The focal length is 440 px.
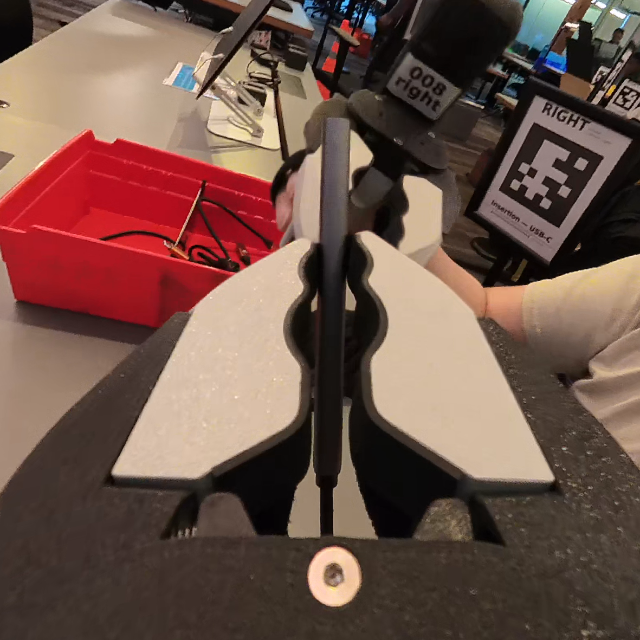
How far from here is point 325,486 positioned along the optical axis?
147mm

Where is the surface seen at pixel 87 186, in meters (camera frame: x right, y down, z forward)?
(-0.288, -0.171, 0.543)

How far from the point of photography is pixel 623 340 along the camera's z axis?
1.280 ft

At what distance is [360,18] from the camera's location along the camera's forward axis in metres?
4.30

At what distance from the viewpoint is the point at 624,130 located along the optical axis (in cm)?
67.2

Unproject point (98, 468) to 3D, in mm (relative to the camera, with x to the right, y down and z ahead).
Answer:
(-32, 21, 69)

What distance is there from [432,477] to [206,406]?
3.8 cm

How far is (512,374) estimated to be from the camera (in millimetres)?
81

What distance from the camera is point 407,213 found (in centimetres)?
20.7

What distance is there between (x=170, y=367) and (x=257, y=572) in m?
0.04

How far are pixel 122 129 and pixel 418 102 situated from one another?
751 millimetres

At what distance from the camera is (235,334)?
0.298 ft

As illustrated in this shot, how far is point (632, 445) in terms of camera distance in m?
0.36

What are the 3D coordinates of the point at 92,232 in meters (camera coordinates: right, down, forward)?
(-0.275, -0.112, 0.535)

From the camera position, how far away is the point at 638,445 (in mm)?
357
